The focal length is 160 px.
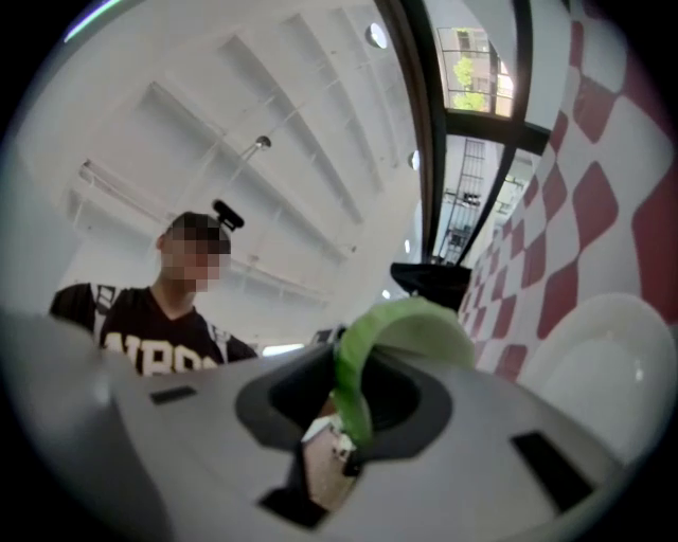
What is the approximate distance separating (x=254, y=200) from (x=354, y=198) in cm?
314.8

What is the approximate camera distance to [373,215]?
17.940 feet

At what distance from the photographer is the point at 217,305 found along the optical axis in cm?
249.3

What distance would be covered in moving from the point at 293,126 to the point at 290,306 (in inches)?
167.62

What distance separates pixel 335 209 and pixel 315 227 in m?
1.18

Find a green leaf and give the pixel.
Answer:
(407, 323)

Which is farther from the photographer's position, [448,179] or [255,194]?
[448,179]

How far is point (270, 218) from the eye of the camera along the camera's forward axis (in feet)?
9.76

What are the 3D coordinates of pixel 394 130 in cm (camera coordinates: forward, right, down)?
(479.0, 198.4, -518.6)

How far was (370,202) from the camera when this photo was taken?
566.3cm

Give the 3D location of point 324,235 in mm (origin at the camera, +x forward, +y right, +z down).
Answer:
(4078, -451, -836)

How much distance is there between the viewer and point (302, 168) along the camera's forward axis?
3204 mm

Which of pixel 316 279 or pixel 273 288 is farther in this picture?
pixel 316 279

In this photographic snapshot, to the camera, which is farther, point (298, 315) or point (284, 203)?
point (298, 315)

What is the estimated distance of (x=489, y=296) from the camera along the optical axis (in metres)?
0.32

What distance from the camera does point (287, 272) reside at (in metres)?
3.71

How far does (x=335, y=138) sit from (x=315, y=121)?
760 mm

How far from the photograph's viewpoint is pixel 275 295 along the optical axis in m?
3.57
